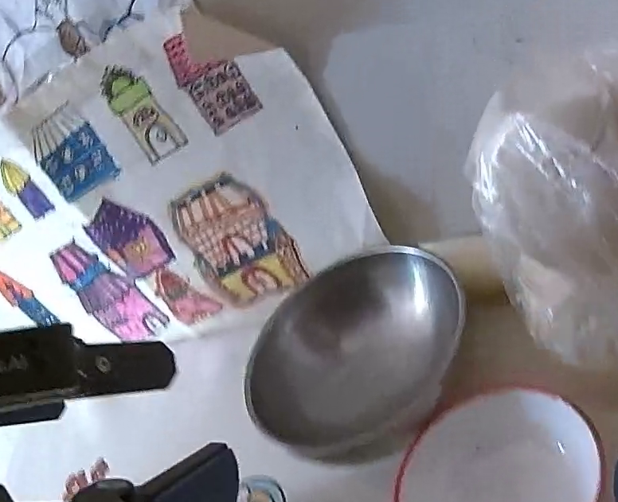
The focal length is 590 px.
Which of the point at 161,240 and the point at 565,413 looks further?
the point at 161,240

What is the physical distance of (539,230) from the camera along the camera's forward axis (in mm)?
201

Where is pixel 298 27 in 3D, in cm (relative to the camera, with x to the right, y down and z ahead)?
(-0.9, -11.1, 27.9)

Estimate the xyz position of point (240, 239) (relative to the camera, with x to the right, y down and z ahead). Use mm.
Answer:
(-46, -8, 392)

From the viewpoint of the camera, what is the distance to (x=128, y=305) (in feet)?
1.552

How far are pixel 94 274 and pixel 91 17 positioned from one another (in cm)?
22.1

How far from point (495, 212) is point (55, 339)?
0.164 metres

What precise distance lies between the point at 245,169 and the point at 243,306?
4.78 inches

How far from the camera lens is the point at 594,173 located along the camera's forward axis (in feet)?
0.552

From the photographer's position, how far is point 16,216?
16.69 inches

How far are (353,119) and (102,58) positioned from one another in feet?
0.494

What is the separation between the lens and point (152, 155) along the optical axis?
0.358 meters

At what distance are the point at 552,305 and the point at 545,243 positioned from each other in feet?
0.109

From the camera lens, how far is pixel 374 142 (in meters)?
0.318

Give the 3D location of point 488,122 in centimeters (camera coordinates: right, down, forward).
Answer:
(6.6, -5.0, 21.1)

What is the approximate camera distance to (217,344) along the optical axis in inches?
17.73

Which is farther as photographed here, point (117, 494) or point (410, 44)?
point (410, 44)

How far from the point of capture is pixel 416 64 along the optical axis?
0.279 metres

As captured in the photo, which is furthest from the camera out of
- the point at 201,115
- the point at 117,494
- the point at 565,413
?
the point at 201,115

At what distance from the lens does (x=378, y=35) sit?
0.897 ft

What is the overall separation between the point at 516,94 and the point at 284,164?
0.547 ft

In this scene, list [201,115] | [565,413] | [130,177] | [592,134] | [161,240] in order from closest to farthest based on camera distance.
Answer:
[592,134] → [565,413] → [201,115] → [130,177] → [161,240]
